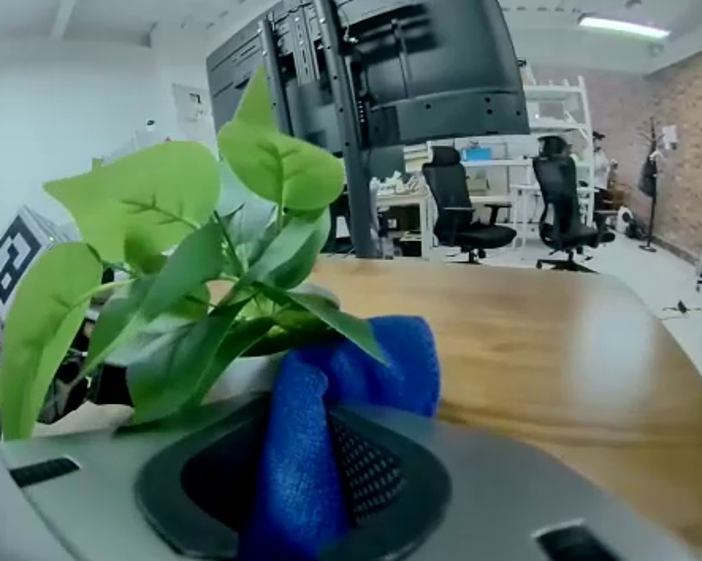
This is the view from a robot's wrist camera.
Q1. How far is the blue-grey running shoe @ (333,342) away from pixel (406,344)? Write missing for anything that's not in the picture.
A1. missing

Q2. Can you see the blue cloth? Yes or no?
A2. Yes

